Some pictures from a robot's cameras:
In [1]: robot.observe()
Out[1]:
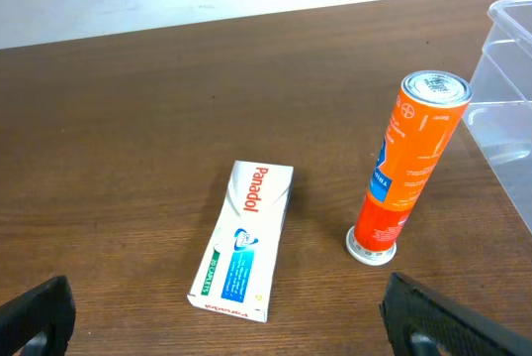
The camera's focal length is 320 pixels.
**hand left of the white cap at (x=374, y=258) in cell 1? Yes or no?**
Yes.

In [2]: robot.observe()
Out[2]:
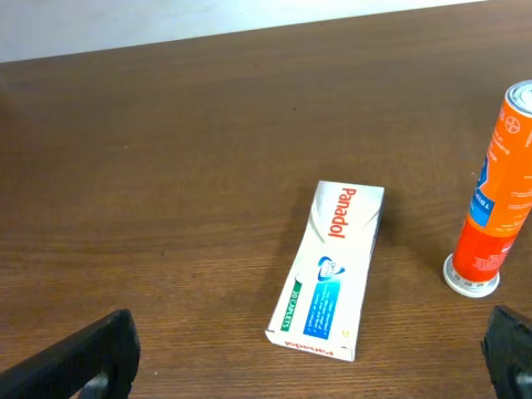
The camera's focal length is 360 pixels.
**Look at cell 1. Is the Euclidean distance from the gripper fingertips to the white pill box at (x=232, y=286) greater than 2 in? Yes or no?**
Yes.

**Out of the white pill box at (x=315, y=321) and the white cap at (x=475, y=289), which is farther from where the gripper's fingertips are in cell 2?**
The white cap.

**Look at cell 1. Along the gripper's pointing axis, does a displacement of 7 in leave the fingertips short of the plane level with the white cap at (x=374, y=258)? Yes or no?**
No.

